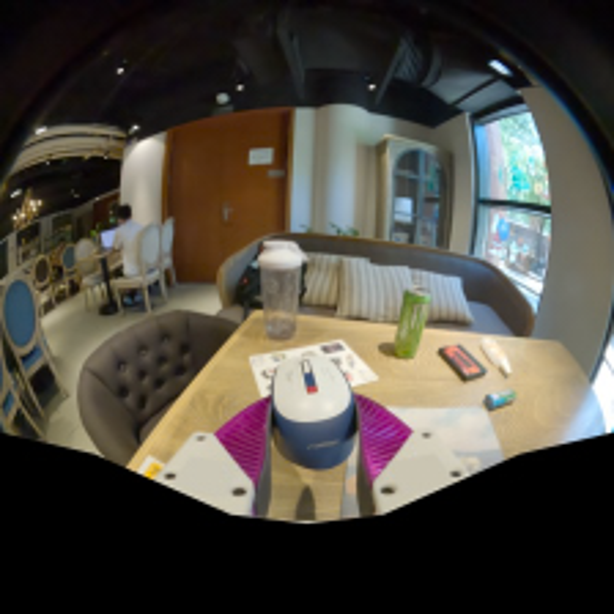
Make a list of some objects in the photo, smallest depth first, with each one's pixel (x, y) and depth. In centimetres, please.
- white printed paper: [149, 467]; 21.6 cm
- white printed paper: [470, 434]; 28.2 cm
- green can: [415, 302]; 44.6 cm
- white printed paper: [261, 365]; 46.5 cm
- black and red box: [456, 357]; 46.7 cm
- clear plastic bottle: [280, 261]; 47.9 cm
- brown tufted armchair: [127, 385]; 53.3 cm
- striped pillow: [448, 297]; 119.8 cm
- gray sofa: [497, 308]; 119.9 cm
- striped pillow: [368, 291]; 123.1 cm
- striped pillow: [322, 275]; 142.7 cm
- white printed paper: [256, 154]; 271.1 cm
- brown wooden door: [217, 201]; 292.7 cm

